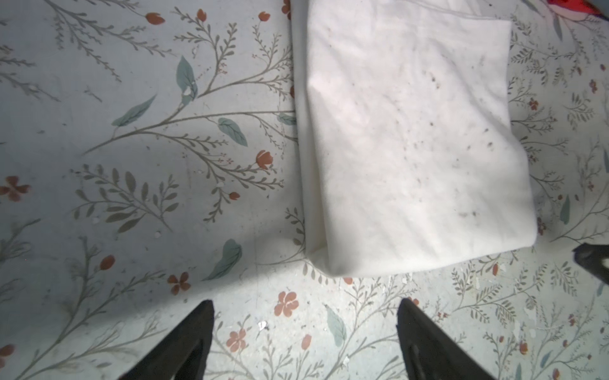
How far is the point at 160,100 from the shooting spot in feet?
0.430

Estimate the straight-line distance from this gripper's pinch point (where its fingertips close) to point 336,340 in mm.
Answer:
82

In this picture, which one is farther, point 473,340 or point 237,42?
point 473,340

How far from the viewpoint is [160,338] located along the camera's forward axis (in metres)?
0.123

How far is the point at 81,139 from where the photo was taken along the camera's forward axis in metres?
0.119

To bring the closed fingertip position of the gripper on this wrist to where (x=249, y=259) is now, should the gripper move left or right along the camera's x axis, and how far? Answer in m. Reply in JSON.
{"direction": "left", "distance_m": 0.036}

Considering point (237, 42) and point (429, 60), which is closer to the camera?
point (237, 42)

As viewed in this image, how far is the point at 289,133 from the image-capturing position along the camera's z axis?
15.5 centimetres

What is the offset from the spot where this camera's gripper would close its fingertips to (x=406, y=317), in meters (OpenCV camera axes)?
(0.042, -0.003, -0.009)

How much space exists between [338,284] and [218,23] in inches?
7.48

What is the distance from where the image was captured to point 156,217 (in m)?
0.127

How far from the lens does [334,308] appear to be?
15.6cm

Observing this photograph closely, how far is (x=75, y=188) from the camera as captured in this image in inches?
4.59

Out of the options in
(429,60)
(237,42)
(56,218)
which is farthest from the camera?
(429,60)

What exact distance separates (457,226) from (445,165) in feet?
0.148

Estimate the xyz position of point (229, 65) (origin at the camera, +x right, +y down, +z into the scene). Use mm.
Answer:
(-51, -79, 144)

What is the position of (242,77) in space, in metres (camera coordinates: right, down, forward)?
(-0.043, -0.073, 0.147)

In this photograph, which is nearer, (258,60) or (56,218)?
(56,218)

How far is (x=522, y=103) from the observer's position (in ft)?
0.767

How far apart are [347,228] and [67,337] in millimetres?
158

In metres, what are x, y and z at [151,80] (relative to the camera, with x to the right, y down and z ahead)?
(-0.094, -0.063, 0.130)

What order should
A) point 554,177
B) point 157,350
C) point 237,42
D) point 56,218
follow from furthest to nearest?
point 554,177
point 237,42
point 56,218
point 157,350

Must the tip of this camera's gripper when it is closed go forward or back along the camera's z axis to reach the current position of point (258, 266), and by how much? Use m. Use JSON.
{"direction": "forward", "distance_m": 0.048}

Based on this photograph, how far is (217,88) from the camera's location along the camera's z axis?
0.141 metres

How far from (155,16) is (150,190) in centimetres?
10.2

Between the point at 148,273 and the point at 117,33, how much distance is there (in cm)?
13.4

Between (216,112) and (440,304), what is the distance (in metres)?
0.229
